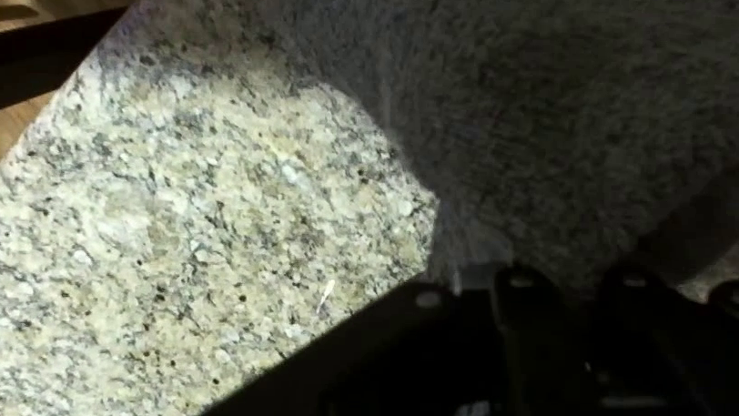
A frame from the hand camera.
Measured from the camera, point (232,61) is 40 centimeters away.
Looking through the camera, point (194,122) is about 42 centimeters away.
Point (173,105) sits 42 centimeters from the camera.
